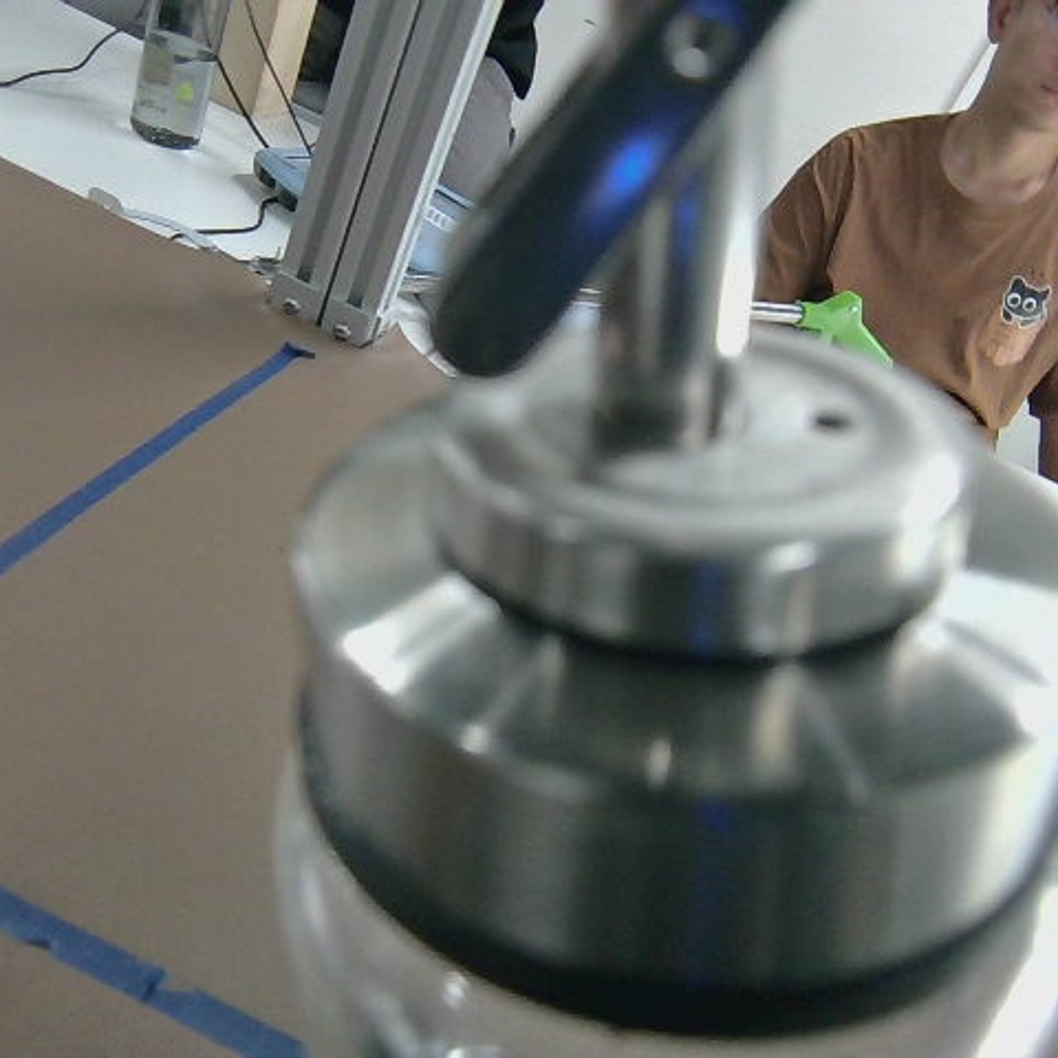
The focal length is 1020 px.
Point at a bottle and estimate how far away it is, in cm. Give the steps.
Position in the image: (188, 60)
Opposite edges: (143, 63), (212, 77)
Size in pixels = sqrt((212 - 143)^2 + (77 - 63)^2) = 70 px
Real size: about 6.5 cm
Distance = focal length * real size / size in pixels = 1020 * 6.5 / 70 = 94.7 cm
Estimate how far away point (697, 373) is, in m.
0.153
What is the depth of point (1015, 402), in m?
1.428
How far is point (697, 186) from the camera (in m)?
0.136
